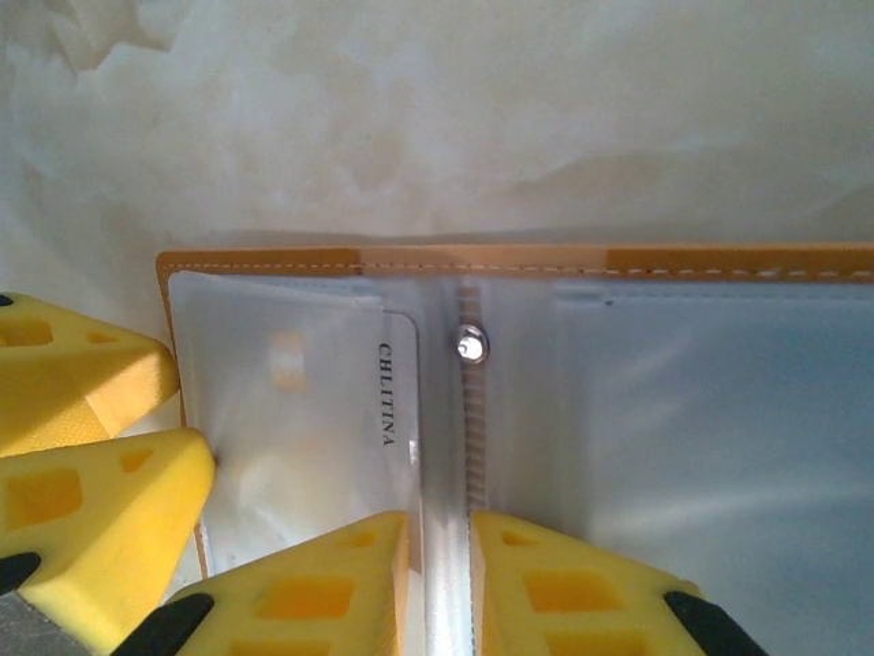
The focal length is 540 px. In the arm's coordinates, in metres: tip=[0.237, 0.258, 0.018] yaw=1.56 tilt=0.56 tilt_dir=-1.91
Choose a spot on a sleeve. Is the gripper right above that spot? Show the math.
Sleeve: pixel (710, 410)
Where the gripper would land: (460, 515)
Offset right in the image ≈ 0.039 m
Offset up in the image ≈ 0.029 m
Image right, in the arm's axes = (cos(yaw), sin(yaw)) = (cos(1.56), sin(1.56)) = (0.011, 1.000)
Image up, in the arm's axes = (-sin(yaw), cos(yaw)) = (-1.000, 0.011)
Move = offset right × image right + offset up × image up = 0.039 × (0.011, 1.000) + 0.029 × (-1.000, 0.011) = (-0.029, 0.039) m
Goal = tip + move = (0.237, 0.258) + (-0.029, 0.039) = (0.208, 0.297) m
Length of the move = √((-0.029)² + 0.039²) = 0.049 m
Lined up (within 0.02 m)? 0.049 ≥ 0.02, so no
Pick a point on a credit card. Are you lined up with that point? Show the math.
Credit card: pixel (342, 410)
Where the gripper would land: (460, 515)
Offset right in the image ≈ -0.026 m
Offset up in the image ≈ 0.016 m
Image right, in the arm's axes = (cos(yaw), sin(yaw)) = (cos(1.56), sin(1.56)) = (0.011, 1.000)
Image up, in the arm's axes = (-sin(yaw), cos(yaw)) = (-1.000, 0.011)
Move = offset right × image right + offset up × image up = -0.026 × (0.011, 1.000) + 0.016 × (-1.000, 0.011) = (-0.016, -0.026) m
Goal = tip + move = (0.237, 0.258) + (-0.016, -0.026) = (0.221, 0.232) m
Length of the move = √((-0.016)² + (-0.026)²) = 0.031 m
Lined up (within 0.02 m)? 0.031 ≥ 0.02, so no
